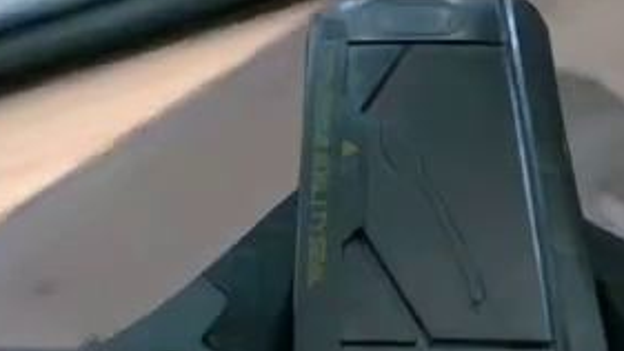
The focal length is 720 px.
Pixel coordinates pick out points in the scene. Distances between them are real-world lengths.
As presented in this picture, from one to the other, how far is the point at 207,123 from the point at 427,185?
16.2cm

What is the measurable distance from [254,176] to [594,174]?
0.102m

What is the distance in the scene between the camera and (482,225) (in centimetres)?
7.7

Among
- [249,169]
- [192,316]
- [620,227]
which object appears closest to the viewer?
[192,316]

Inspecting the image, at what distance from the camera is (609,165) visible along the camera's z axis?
0.211 meters

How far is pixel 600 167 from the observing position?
0.211 metres

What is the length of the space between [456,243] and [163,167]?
0.166 metres

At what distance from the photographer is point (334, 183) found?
81mm

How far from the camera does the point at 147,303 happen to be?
0.702 feet

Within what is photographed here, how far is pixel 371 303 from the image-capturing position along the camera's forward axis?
0.242 feet

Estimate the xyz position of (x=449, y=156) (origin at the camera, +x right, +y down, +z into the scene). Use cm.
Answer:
(1.6, -0.2, 8.2)

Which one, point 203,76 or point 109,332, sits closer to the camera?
point 109,332

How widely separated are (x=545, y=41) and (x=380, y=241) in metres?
0.038

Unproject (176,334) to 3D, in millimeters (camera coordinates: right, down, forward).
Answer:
(-12, 14, 66)

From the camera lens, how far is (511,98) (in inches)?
3.37

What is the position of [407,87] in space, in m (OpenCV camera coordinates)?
(0.012, -0.011, 0.087)

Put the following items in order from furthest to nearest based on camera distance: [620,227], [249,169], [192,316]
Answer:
[249,169]
[620,227]
[192,316]

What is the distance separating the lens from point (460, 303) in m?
0.073

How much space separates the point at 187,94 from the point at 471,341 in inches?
7.18

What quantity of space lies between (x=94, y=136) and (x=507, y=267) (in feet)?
0.615

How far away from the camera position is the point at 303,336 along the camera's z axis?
72mm

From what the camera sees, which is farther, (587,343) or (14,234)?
(14,234)
